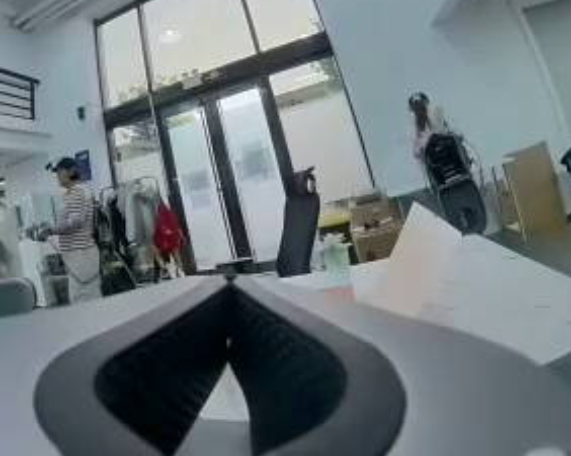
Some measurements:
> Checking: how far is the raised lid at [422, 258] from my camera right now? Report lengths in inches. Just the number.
22.4
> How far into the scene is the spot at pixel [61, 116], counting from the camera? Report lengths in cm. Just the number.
356.5
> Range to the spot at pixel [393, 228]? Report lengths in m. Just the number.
2.586
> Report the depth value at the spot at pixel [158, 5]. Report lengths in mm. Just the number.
3323
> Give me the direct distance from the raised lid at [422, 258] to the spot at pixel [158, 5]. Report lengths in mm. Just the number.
4700
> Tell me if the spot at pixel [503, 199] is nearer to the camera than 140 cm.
No.
